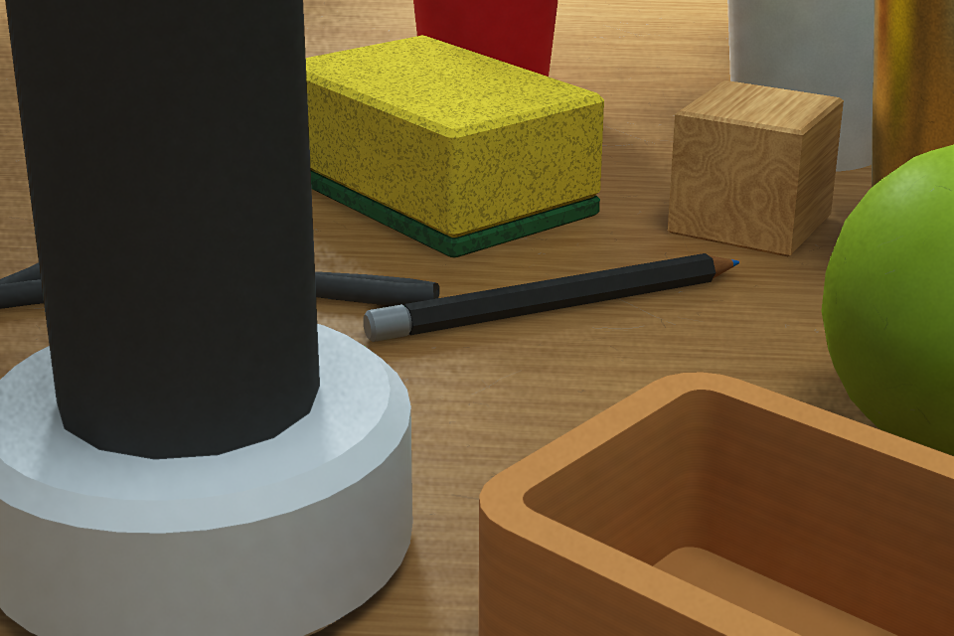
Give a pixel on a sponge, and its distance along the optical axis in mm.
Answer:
(452, 143), 430 mm

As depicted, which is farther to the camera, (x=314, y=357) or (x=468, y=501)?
(x=468, y=501)

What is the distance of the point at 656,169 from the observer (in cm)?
51.8

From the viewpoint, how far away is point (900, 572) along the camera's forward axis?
0.272 metres

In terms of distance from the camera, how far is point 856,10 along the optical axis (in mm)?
487

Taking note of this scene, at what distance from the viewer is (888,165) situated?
0.408m

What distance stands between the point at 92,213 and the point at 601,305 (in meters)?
0.191

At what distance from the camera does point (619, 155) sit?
0.531 metres

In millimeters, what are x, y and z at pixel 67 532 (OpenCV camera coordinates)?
(-71, 37, 259)

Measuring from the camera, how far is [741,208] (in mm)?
449

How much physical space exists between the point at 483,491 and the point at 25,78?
0.103m

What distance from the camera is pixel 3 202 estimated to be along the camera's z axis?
486mm

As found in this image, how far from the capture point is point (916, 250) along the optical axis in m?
0.306

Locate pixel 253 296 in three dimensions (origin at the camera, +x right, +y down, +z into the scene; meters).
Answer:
(-0.039, -0.004, 0.265)

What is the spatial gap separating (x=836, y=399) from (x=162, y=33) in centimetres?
19.9

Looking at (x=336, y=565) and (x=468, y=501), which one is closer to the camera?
(x=336, y=565)

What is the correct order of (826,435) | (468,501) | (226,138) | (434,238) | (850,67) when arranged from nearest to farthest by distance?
(226,138) → (826,435) → (468,501) → (434,238) → (850,67)

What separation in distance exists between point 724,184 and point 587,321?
0.073 meters
